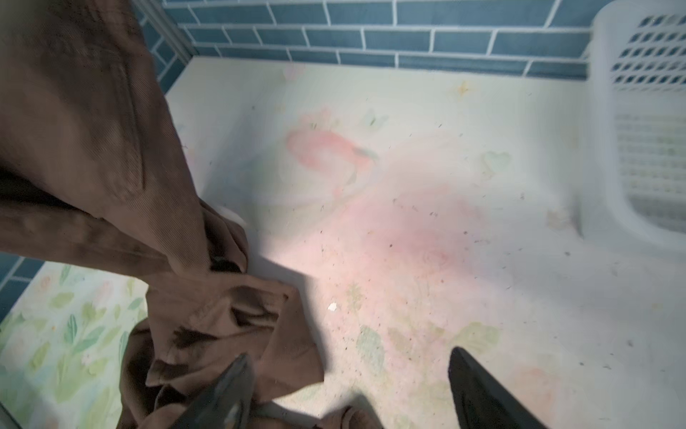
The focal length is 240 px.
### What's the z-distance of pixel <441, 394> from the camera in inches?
9.9 inches

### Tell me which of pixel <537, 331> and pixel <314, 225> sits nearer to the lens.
pixel <537, 331>

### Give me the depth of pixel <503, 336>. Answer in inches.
10.2 inches

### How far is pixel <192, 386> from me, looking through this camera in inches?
11.5 inches

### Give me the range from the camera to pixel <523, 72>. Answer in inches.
15.1 inches

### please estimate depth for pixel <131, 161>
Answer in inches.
7.5 inches

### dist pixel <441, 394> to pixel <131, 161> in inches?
13.7 inches

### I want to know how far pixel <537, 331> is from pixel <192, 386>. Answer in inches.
15.6 inches

